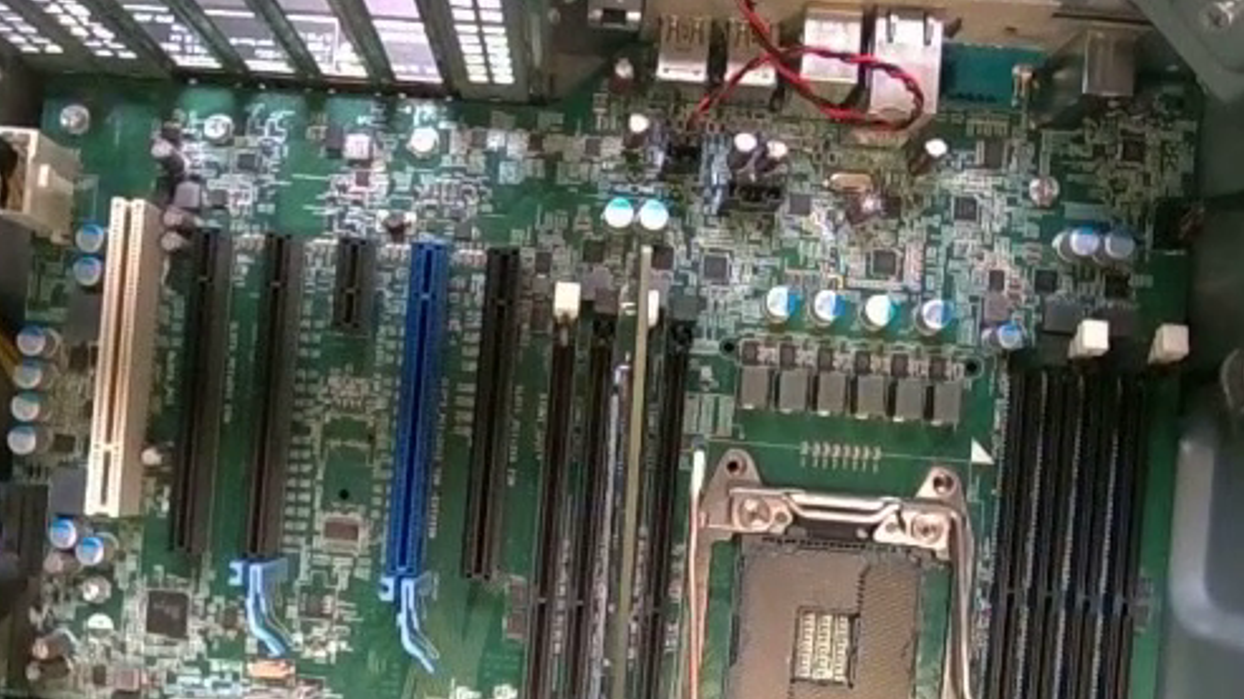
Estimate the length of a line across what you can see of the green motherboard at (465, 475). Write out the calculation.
True span ≈ 30.9 cm
Endpoints: (52, 491), (1174, 449)
Span in pixels = √((1174 − 52)² + (491 − 449)²) = 1123 px
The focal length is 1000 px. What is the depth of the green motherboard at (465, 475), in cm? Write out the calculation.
Depth = focal length × true span ÷ span in pixels = 1000 × 30.9 ÷ 1123 = 27.5 cm
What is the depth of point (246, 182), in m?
0.279
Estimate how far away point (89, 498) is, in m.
0.265
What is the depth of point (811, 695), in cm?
27.0
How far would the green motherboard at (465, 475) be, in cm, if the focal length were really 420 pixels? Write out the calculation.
Depth = focal length × true span ÷ span in pixels = 420 × 30.9 ÷ 1123 = 11.6 cm
